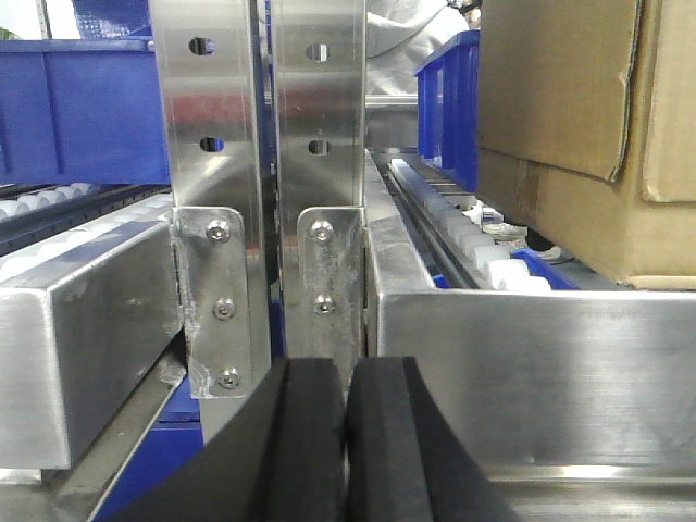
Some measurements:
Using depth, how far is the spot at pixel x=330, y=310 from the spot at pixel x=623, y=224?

164 millimeters

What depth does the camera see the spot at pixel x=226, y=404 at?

357 millimeters

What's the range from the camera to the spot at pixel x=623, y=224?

269 millimeters

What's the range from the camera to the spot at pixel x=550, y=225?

375 millimeters

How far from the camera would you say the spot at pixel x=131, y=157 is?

713 millimeters

